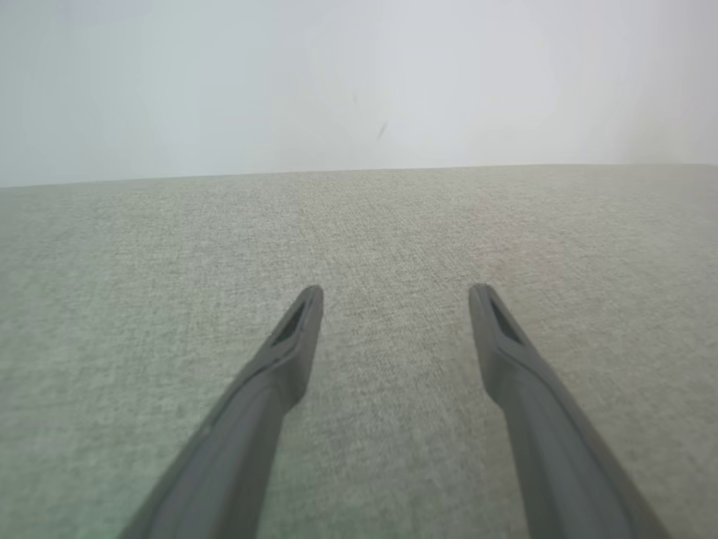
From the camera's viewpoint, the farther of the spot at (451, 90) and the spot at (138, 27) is the spot at (451, 90).
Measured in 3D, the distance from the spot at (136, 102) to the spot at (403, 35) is twenty-eight centimetres.
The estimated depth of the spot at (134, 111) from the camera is thirty-seven centimetres.
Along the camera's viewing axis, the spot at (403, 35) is forty centimetres out.
